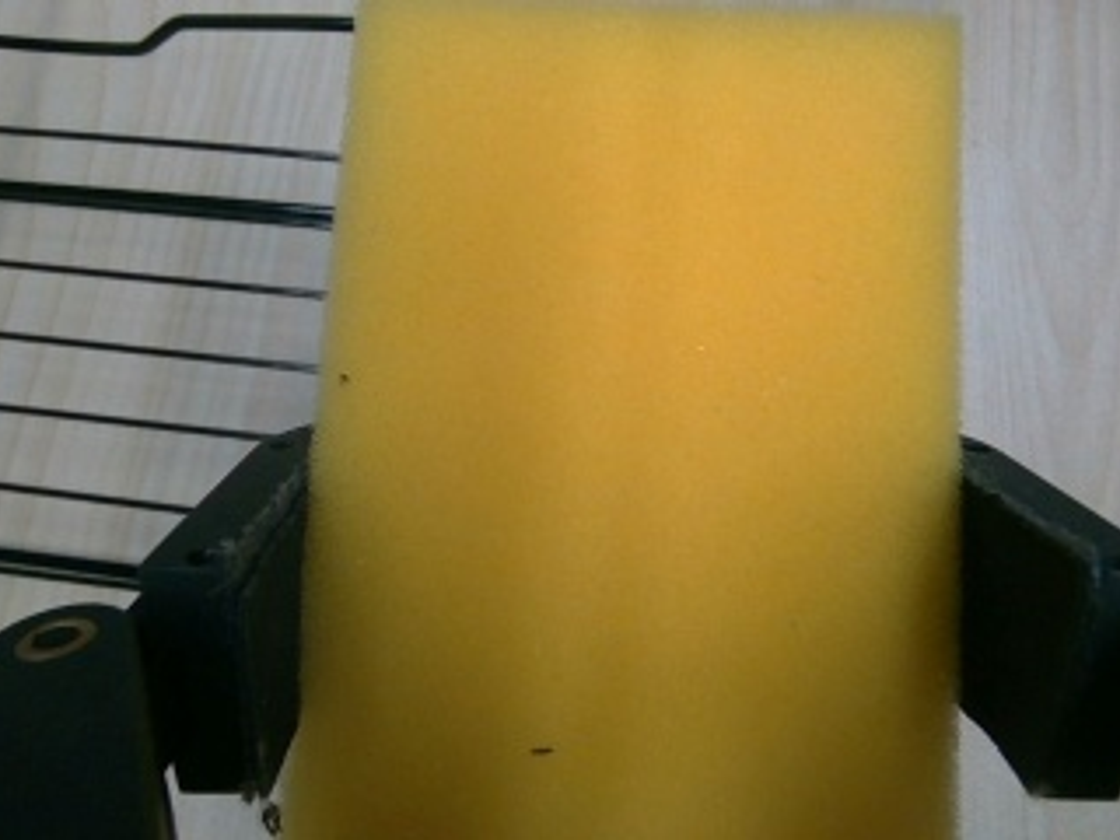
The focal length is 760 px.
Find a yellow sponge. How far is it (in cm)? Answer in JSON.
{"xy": [635, 533], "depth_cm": 7.6}
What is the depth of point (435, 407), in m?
0.077
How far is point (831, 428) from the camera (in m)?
0.077
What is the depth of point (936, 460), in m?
0.079
